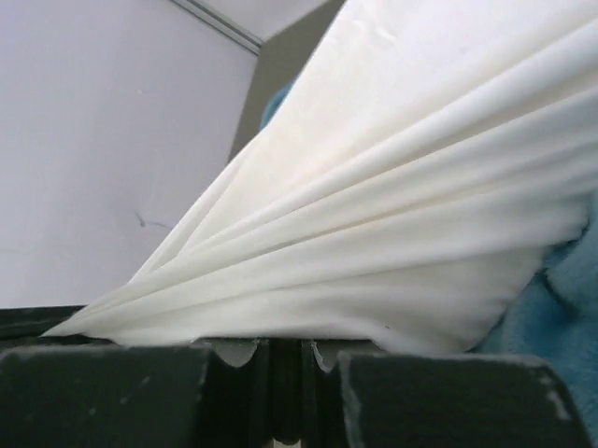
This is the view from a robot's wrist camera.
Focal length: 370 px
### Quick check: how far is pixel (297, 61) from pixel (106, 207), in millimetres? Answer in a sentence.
In the real scene, pixel (297, 61) and pixel (106, 207) are separated by 466 millimetres, point to point.

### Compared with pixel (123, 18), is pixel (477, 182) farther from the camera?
no

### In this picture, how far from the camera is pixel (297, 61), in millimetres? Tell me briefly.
The depth at pixel (297, 61) is 671 millimetres.

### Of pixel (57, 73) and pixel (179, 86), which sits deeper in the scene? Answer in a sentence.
Checking pixel (57, 73) against pixel (179, 86), the farther from the camera turns out to be pixel (179, 86).

